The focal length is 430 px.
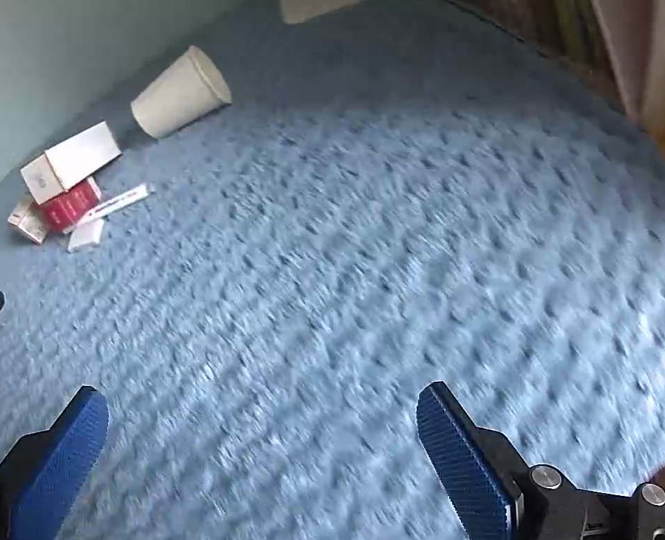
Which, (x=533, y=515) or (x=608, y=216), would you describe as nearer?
(x=533, y=515)

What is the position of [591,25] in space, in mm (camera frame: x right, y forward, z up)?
(226, 268, 199)

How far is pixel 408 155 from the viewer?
0.999ft

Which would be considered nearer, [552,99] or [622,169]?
[622,169]

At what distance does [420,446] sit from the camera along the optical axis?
207 mm

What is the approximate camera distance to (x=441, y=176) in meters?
0.29

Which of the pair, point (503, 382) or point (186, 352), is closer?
point (503, 382)

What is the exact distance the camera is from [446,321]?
23.7cm

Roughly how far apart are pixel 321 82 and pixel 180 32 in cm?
32.3

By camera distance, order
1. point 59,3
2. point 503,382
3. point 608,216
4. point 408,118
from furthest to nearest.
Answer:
point 59,3
point 408,118
point 608,216
point 503,382

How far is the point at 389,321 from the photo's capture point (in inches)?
9.72

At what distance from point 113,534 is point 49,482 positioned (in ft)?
0.72

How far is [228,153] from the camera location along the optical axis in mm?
370

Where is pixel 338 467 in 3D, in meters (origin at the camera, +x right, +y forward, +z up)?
(0.006, 0.213, -0.105)

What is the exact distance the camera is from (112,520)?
0.23 m

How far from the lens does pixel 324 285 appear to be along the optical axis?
0.27m

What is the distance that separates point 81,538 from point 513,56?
0.51 m

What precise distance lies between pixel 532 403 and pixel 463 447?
0.448 ft

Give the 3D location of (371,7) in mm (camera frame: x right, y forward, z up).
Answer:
(57, 435, 304)

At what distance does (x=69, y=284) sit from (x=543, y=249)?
1.293 ft

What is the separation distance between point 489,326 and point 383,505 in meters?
0.11

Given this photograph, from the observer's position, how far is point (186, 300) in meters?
0.30

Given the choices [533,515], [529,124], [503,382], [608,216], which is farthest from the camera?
[529,124]
